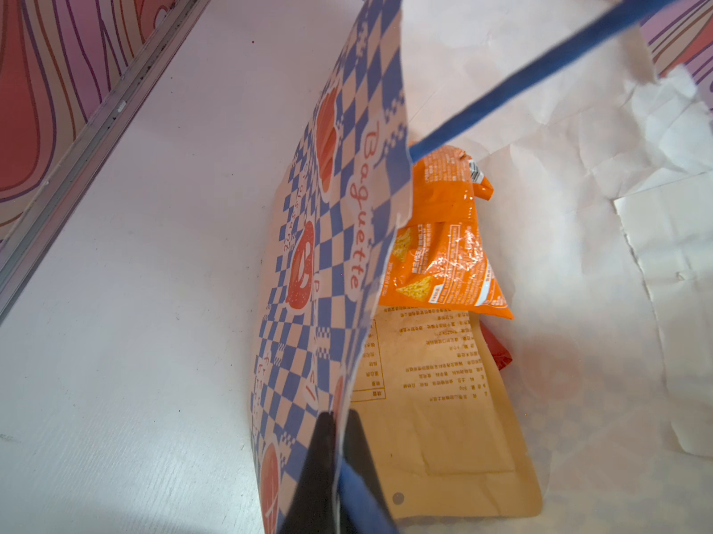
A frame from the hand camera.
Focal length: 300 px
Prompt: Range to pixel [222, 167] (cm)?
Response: around 32.9 centimeters

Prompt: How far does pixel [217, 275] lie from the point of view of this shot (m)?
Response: around 0.305 meters

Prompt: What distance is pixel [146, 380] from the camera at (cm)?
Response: around 26.4 centimeters

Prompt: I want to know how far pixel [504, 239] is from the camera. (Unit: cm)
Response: around 27.4 centimeters

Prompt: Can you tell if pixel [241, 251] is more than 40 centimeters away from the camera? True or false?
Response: false

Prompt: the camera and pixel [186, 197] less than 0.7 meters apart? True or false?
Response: true

